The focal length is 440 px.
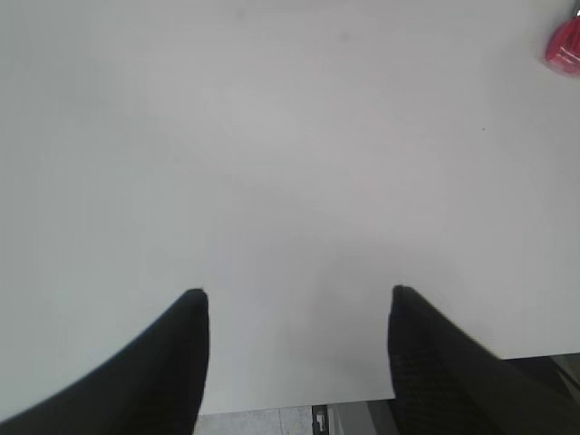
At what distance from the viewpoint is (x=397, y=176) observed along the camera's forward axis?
1.136 ft

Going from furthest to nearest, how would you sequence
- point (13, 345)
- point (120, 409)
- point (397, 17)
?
point (13, 345), point (397, 17), point (120, 409)

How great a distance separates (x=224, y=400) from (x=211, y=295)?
0.089 meters

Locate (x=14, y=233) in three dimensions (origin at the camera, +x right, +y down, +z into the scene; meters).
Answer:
(-0.220, 0.024, 0.359)

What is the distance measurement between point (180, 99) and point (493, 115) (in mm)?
238

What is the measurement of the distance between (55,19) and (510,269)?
39.9cm

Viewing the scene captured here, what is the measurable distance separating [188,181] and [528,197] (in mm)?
263

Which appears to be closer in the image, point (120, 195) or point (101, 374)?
point (101, 374)

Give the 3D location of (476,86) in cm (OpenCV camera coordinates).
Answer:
(14.0, -8.7, 33.8)

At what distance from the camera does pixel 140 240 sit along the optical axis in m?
0.357

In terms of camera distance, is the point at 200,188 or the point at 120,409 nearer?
the point at 120,409

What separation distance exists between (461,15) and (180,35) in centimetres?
21.0

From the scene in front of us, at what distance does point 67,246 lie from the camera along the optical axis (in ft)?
1.177

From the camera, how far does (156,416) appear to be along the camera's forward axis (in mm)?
80

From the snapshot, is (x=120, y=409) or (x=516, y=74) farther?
(x=516, y=74)

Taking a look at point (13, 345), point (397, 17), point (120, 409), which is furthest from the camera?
point (13, 345)

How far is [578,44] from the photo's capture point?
0.319 metres

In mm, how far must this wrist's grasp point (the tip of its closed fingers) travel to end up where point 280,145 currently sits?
238

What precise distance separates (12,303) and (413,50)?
375mm

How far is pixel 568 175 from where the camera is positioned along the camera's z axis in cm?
34.3

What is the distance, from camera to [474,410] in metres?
0.068

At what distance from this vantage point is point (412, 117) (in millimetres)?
341

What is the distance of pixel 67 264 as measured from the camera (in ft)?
1.183

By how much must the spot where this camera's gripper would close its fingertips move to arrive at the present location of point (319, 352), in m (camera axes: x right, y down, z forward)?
(0.021, 0.090, 0.243)

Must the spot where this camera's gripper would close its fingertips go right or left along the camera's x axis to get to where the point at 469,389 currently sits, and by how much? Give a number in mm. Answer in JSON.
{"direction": "right", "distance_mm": 27}

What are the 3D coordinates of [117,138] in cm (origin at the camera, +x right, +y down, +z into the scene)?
(-13.5, -5.0, 34.8)

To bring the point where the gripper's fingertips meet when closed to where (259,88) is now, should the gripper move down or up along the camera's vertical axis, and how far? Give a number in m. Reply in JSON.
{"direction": "up", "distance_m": 0.119}
